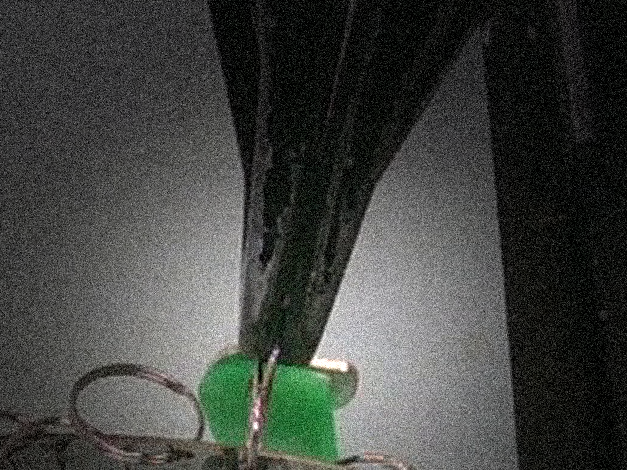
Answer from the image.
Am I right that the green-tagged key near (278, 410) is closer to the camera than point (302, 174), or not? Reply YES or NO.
NO.
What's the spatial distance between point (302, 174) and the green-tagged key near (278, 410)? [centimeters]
5.3cm.
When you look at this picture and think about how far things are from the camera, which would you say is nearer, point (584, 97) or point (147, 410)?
Point (147, 410).
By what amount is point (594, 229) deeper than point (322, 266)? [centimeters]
31.2cm.
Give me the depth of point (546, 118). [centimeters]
51.2cm.
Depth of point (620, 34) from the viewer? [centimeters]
50.2cm.
